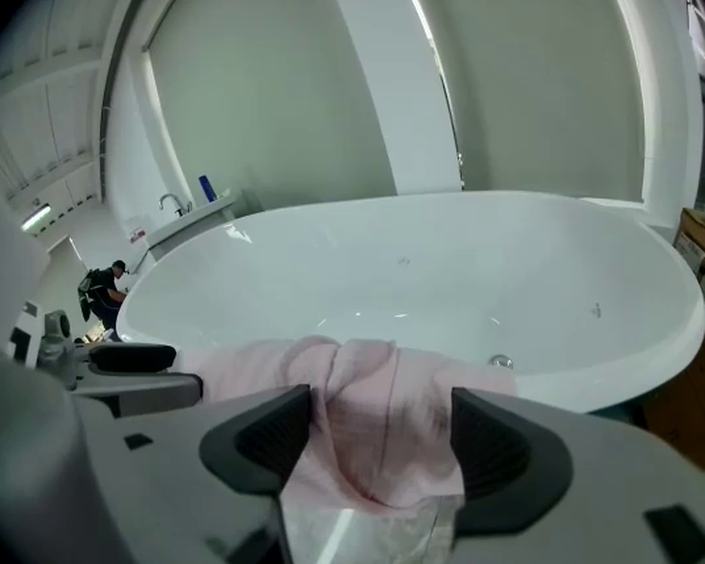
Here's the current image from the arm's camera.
depth gap the spot at column 362, row 224 vs the spot at column 512, row 272: 19.8 centimetres.
viewer distance to the spot at column 237, row 296: 74.3 centimetres.
range to the spot at column 493, row 221: 49.6 centimetres.
Euclidean the spot at column 512, row 272–the spot at column 357, row 288: 53.7 centimetres.
camera range to the spot at column 241, row 199: 113.0 centimetres.
farther target (the spot at column 418, row 216, the spot at column 357, row 288): The spot at column 357, row 288.
